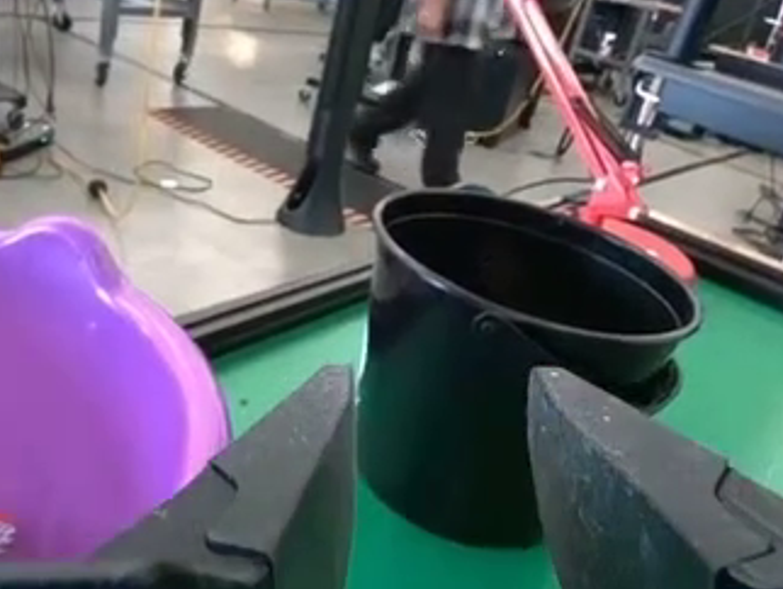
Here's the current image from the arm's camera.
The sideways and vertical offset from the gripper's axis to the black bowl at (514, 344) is 3.8cm to the right and 6.6cm down.
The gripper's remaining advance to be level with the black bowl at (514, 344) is 15.5cm.
